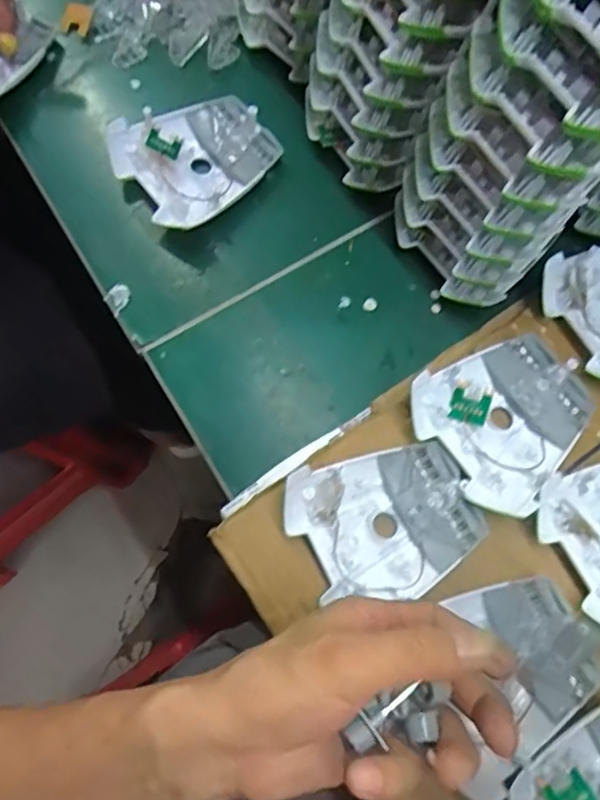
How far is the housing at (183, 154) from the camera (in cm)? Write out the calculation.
Edge pixels: (118, 179), (282, 146)
Physical size ~ 12.4 cm
Size in pixels = sqrt((282 - 118)**2 + (179 - 146)**2) = 167 px
Focal length ~ 610 px
Distance from the camera = focal length * physical size / size in pixels = 610 * 12.4 / 167 = 45.3 cm
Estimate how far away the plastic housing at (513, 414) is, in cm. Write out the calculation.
Edge pixels: (413, 380), (538, 505)
Physical size ~ 11.3 cm
Size in pixels = sqrt((538 - 413)**2 + (505 - 380)**2) = 177 px
Distance from the camera = focal length * physical size / size in pixels = 610 * 11.3 / 177 = 38.9 cm
